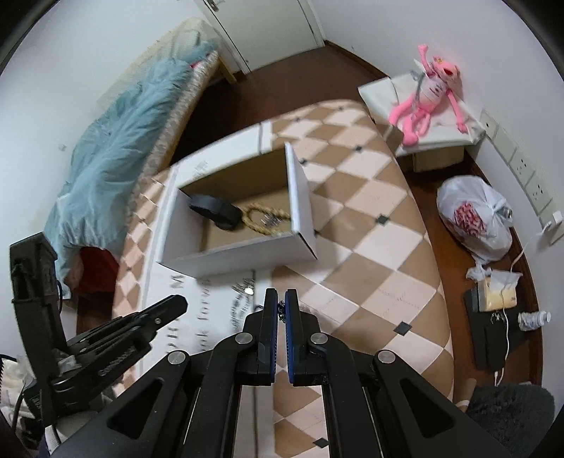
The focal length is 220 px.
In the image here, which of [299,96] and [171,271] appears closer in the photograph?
[171,271]

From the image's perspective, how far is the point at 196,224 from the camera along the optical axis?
316 mm

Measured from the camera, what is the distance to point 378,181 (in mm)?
247

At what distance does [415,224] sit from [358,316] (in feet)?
0.388

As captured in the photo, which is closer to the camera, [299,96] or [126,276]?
[126,276]

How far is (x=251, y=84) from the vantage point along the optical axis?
1.611 metres

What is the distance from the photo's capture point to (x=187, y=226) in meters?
0.295

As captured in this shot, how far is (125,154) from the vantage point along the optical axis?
501 millimetres

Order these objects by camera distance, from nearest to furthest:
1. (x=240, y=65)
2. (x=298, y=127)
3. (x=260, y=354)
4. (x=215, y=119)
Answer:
(x=260, y=354) → (x=298, y=127) → (x=215, y=119) → (x=240, y=65)

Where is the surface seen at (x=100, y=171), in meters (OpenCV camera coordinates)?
(-0.500, -0.190, 0.428)

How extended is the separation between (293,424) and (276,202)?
0.899 ft

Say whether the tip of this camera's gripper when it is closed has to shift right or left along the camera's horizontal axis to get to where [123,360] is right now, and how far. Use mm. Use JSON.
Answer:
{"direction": "left", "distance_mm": 96}

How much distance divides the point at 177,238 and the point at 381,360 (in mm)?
278

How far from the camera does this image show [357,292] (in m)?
0.207

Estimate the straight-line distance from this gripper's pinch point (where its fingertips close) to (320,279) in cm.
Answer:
10.8

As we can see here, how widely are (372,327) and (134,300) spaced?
0.396 metres

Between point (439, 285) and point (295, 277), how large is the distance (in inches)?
6.22

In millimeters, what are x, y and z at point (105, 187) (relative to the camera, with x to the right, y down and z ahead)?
(-468, -141, 429)

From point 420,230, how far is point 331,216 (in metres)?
0.107

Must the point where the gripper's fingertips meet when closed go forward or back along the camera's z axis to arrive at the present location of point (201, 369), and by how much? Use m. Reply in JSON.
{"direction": "back", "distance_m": 0.064}

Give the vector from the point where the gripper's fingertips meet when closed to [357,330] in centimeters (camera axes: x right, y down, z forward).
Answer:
(7.4, 5.2, 6.1)

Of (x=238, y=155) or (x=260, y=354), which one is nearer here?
(x=260, y=354)

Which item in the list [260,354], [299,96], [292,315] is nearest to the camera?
[260,354]

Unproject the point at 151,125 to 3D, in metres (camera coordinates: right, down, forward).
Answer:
(-0.471, -0.417, 0.610)

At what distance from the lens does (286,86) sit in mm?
1342

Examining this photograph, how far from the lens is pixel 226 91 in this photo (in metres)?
1.757

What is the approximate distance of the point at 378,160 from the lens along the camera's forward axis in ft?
0.849
